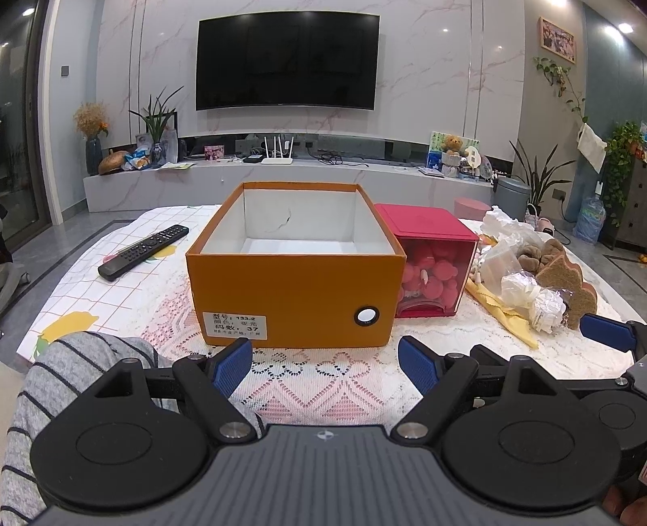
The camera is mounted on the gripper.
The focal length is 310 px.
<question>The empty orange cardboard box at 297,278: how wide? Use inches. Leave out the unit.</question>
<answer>8.0</answer>
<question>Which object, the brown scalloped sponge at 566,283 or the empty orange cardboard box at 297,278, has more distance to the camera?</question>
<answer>brown scalloped sponge</answer>
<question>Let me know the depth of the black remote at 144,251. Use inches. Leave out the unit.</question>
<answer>18.2</answer>
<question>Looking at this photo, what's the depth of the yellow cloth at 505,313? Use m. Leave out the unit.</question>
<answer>0.385</answer>
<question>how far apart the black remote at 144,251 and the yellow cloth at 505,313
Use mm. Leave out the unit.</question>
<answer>592</answer>
